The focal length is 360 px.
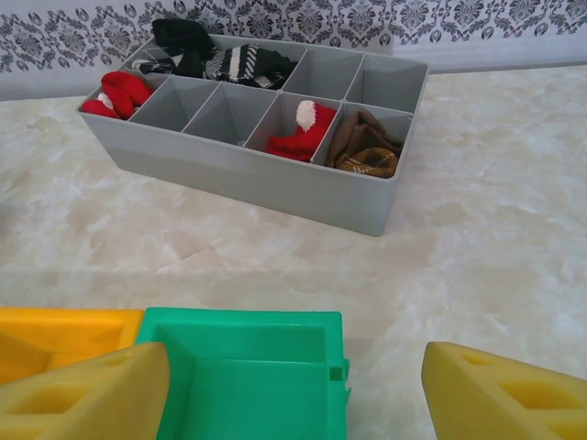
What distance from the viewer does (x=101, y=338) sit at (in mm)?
240

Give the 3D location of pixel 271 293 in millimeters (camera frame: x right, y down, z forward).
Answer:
(-18, 59, 304)

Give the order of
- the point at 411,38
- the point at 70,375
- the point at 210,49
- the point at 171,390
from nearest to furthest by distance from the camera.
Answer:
the point at 70,375 → the point at 171,390 → the point at 210,49 → the point at 411,38

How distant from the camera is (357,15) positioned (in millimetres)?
413

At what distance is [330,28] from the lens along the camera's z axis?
1.398 feet

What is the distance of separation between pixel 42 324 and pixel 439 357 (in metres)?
0.248

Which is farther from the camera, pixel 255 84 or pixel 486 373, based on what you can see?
pixel 255 84

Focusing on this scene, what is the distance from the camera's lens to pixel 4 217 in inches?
15.04

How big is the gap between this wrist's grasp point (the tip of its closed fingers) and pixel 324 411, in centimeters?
17.3

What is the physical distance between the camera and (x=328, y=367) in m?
0.193

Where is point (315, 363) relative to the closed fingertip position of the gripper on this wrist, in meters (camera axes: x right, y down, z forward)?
(0.015, 0.064, 0.163)

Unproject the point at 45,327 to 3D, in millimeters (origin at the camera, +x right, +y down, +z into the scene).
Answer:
(-163, 68, 235)

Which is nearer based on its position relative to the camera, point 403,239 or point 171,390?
point 171,390

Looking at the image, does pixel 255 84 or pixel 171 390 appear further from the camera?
pixel 255 84

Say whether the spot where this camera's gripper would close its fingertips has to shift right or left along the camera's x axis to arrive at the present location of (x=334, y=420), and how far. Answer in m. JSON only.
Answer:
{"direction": "right", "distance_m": 0.020}

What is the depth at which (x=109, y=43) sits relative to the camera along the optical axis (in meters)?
0.449

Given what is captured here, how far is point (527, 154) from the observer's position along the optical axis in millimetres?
364

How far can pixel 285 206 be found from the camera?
0.339 m

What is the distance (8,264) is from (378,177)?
357mm

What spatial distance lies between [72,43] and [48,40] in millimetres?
31

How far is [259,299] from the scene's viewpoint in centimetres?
30.2

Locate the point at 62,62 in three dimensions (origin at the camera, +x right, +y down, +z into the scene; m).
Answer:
(-0.306, -0.214, 0.473)

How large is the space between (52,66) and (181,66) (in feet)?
0.753

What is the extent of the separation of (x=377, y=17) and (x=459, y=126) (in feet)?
0.517

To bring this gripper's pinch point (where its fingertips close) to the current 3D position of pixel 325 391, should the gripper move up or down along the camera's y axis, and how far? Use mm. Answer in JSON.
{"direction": "down", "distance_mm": 80}

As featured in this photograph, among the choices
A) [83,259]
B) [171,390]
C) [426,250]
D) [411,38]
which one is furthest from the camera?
[411,38]

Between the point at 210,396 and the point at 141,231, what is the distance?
7.04 inches
